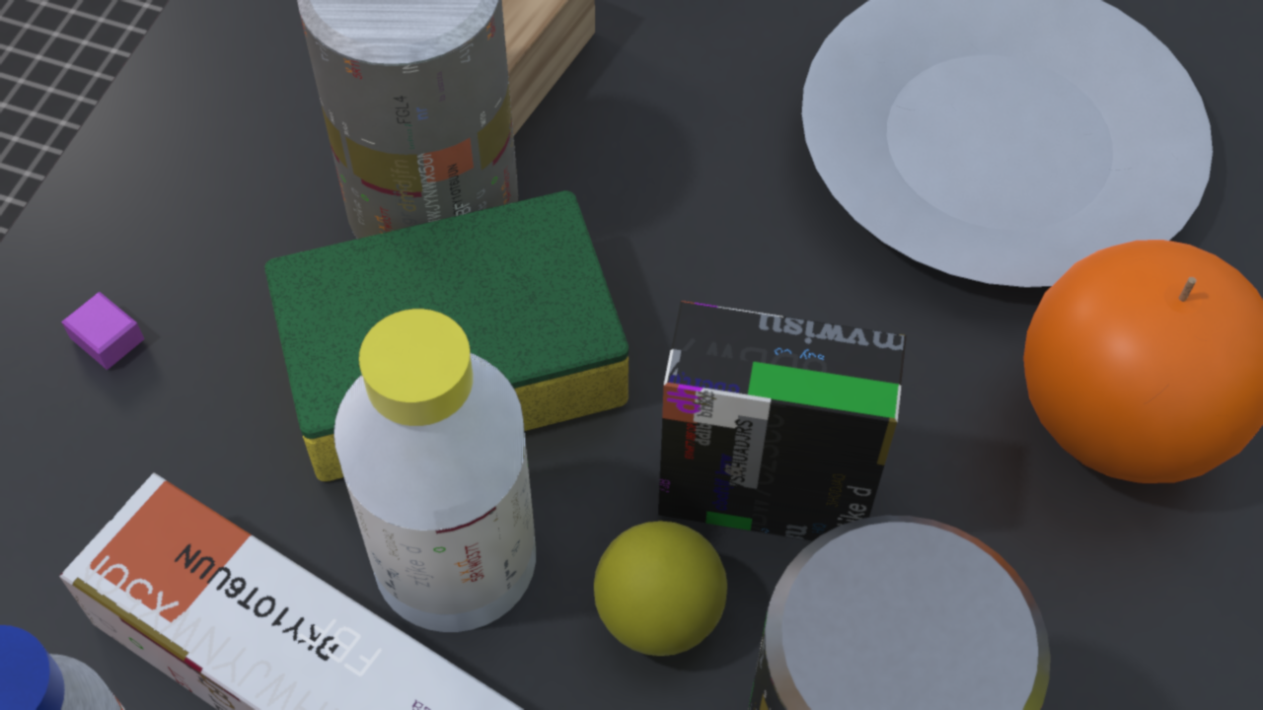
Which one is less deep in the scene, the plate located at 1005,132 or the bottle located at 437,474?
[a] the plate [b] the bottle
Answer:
b
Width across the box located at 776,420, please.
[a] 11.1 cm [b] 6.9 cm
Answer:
b
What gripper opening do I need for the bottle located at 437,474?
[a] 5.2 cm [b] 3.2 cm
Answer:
a
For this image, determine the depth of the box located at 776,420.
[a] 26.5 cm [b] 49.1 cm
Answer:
b
